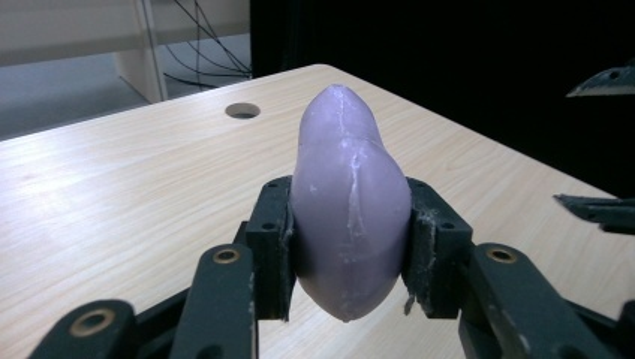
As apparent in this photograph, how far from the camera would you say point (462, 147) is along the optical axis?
458 mm

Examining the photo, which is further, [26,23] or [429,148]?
[26,23]

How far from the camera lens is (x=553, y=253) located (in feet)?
1.034

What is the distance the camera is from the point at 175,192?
0.324m

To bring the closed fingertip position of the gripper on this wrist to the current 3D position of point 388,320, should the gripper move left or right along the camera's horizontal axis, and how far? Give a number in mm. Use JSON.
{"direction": "right", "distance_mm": 44}

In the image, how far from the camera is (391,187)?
77 millimetres

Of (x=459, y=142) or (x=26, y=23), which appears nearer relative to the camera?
(x=459, y=142)

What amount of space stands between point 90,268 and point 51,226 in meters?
0.065

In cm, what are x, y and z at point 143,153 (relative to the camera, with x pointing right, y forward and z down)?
(-19.7, 36.9, -2.9)

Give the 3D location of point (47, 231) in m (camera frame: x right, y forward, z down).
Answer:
(-0.225, 0.269, 0.044)

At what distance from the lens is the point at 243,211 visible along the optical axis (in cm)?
31.3

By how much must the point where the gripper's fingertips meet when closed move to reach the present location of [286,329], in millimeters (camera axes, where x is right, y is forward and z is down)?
(-31, 115, 100)

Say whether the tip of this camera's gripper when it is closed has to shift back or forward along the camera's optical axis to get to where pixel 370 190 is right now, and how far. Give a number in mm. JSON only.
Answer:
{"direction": "back", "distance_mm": 39}

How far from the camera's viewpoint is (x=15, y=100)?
1841 millimetres

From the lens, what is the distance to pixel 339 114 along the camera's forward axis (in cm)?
9.6

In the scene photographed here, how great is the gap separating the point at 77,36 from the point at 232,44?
0.746m

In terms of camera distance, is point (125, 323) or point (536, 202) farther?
point (536, 202)

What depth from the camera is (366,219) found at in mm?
72

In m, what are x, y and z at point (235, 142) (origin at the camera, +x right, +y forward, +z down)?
(-0.100, 0.405, -0.045)

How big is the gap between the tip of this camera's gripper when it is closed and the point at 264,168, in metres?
0.268

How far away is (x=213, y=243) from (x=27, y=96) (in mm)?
2342

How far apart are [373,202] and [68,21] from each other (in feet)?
5.898

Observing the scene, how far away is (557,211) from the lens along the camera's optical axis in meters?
0.368

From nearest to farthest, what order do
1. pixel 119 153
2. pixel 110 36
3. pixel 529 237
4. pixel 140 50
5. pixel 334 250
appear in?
1. pixel 334 250
2. pixel 529 237
3. pixel 119 153
4. pixel 110 36
5. pixel 140 50

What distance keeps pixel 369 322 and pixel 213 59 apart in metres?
2.059

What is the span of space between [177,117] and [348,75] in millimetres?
335

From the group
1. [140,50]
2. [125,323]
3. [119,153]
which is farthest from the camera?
[140,50]
